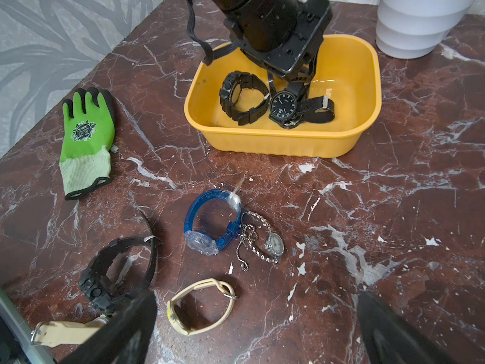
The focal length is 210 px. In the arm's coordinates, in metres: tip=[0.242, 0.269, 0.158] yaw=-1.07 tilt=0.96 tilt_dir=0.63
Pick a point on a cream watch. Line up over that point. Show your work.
Cream watch: pixel (203, 305)
Where the gripper would land: (281, 301)
Error right in the picture ≈ -0.088 m
Error up in the picture ≈ -0.005 m
Picture right, in the arm's axes = (cos(yaw), sin(yaw)) = (cos(-1.07), sin(-1.07)) = (0.480, -0.877)
Picture up, in the arm's axes = (-sin(yaw), cos(yaw)) = (0.877, 0.480)
Move = error right · picture right + error up · picture up = -0.088 · (0.480, -0.877) + (-0.005) · (0.877, 0.480) = (-0.047, 0.075) m
Goal = tip + move = (0.242, 0.269) + (-0.047, 0.075) = (0.195, 0.344) m
Length of the move = √((-0.047)² + 0.075²) = 0.089 m
Lined up already (within 0.02 m)? 0.089 ≥ 0.02, so no
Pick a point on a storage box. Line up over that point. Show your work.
Storage box: pixel (285, 141)
Where the gripper would land: (281, 301)
Error right in the picture ≈ 0.017 m
Error up in the picture ≈ 0.160 m
Picture right, in the arm's axes = (cos(yaw), sin(yaw)) = (cos(-1.07), sin(-1.07)) = (0.480, -0.877)
Picture up, in the arm's axes = (-sin(yaw), cos(yaw)) = (0.877, 0.480)
Move = error right · picture right + error up · picture up = 0.017 · (0.480, -0.877) + 0.160 · (0.877, 0.480) = (0.148, 0.062) m
Goal = tip + move = (0.242, 0.269) + (0.148, 0.062) = (0.390, 0.331) m
Length of the move = √(0.148² + 0.062²) = 0.160 m
Lined up already (within 0.02 m)? 0.160 ≥ 0.02, so no
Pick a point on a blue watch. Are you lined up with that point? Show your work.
Blue watch: pixel (210, 220)
Where the gripper would land: (281, 301)
Error right in the picture ≈ -0.088 m
Error up in the picture ≈ 0.088 m
Picture right, in the arm's axes = (cos(yaw), sin(yaw)) = (cos(-1.07), sin(-1.07)) = (0.480, -0.877)
Picture up, in the arm's axes = (-sin(yaw), cos(yaw)) = (0.877, 0.480)
Move = error right · picture right + error up · picture up = -0.088 · (0.480, -0.877) + 0.088 · (0.877, 0.480) = (0.035, 0.119) m
Goal = tip + move = (0.242, 0.269) + (0.035, 0.119) = (0.277, 0.388) m
Length of the move = √(0.035² + 0.119²) = 0.124 m
Lined up (within 0.02 m)? 0.124 ≥ 0.02, so no
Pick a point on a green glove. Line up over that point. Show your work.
Green glove: pixel (85, 138)
Where the gripper would land: (281, 301)
Error right in the picture ≈ -0.336 m
Error up in the picture ≈ 0.236 m
Picture right, in the arm's axes = (cos(yaw), sin(yaw)) = (cos(-1.07), sin(-1.07)) = (0.480, -0.877)
Picture up, in the arm's axes = (-sin(yaw), cos(yaw)) = (0.877, 0.480)
Move = error right · picture right + error up · picture up = -0.336 · (0.480, -0.877) + 0.236 · (0.877, 0.480) = (0.046, 0.408) m
Goal = tip + move = (0.242, 0.269) + (0.046, 0.408) = (0.288, 0.677) m
Length of the move = √(0.046² + 0.408²) = 0.411 m
Lined up already (within 0.02 m)? 0.411 ≥ 0.02, so no
